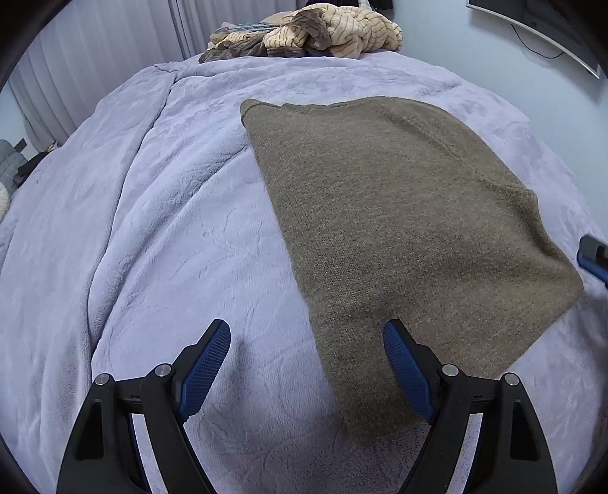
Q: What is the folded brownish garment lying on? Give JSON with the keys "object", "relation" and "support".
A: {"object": "folded brownish garment", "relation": "on", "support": "bed"}
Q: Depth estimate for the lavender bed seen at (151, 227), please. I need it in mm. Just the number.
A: 185
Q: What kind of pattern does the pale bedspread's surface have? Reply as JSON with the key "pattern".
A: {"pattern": "faint embossed swirling lines"}
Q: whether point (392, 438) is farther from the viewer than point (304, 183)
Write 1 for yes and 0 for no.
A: 0
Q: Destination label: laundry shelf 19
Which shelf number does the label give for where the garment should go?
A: Shelf 19
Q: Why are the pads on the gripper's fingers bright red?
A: The pads on the gripper's fingers are blue, not red.
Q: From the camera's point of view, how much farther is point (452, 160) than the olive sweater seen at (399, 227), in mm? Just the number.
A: 32
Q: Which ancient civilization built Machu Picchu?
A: The Inca
